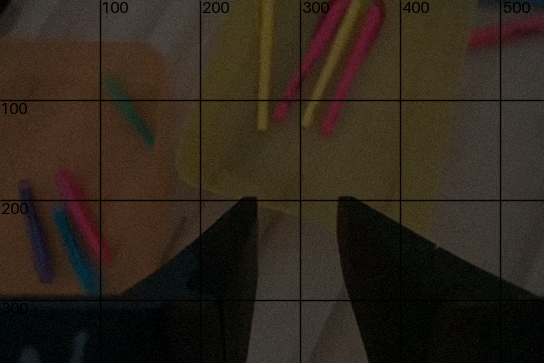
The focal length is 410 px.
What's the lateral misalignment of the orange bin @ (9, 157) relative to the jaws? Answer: left: 23.4 centimetres
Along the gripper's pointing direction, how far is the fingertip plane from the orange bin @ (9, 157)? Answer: 23.1 centimetres
